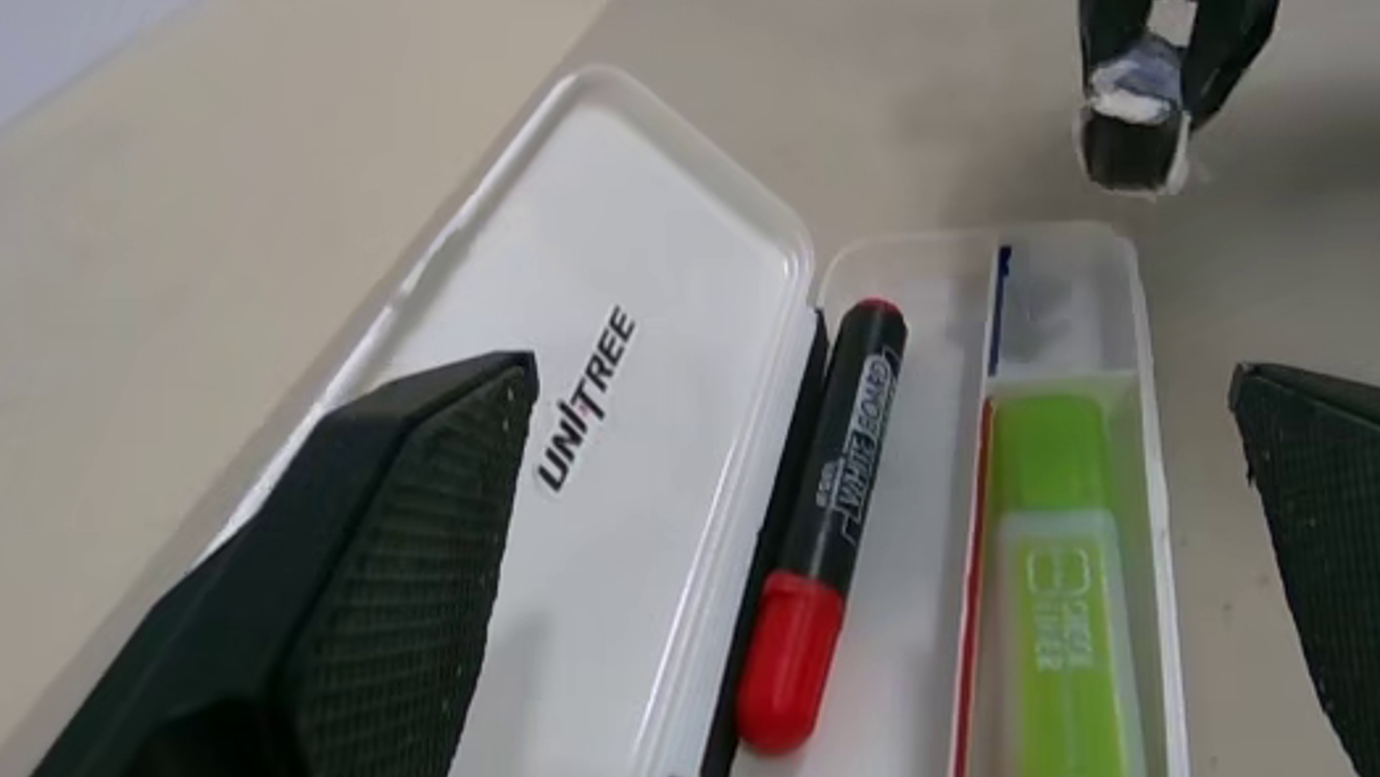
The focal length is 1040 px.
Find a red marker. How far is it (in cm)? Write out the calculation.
Location: (804, 596)
Opposite edges: (793, 520), (860, 536)
Span in pixels = √((860 - 793)² + (536 - 520)²) = 69 px
Physical span ≈ 1.5 cm
Distance = focal length × physical span / span in pixels = 1040 × 1.5 / 69 = 22.6 cm
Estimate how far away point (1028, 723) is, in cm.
19.1
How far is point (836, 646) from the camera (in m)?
0.21
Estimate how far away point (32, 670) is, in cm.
26.8
